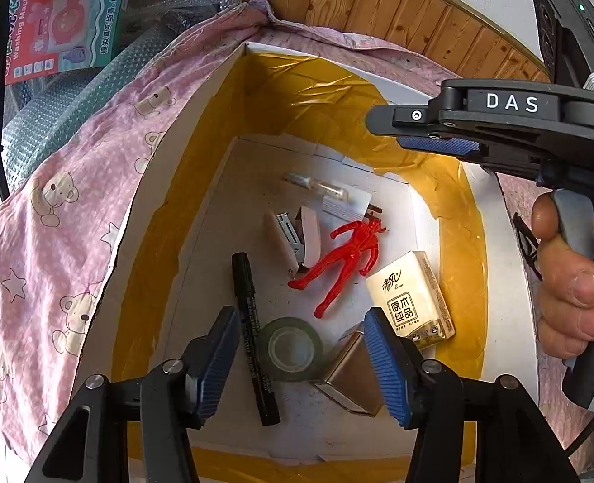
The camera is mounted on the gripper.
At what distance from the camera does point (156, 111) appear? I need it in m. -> 0.297
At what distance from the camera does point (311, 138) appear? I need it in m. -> 0.289
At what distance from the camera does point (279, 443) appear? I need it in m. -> 0.167
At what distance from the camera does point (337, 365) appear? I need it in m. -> 0.163
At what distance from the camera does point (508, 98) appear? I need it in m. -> 0.068
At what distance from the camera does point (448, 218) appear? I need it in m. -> 0.235
